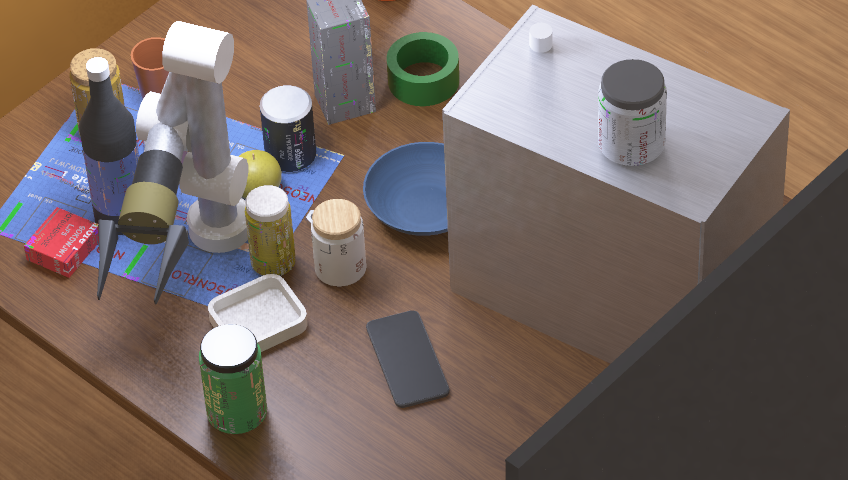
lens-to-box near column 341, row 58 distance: 446 cm
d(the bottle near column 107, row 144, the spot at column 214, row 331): 34 cm
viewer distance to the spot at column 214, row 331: 411 cm
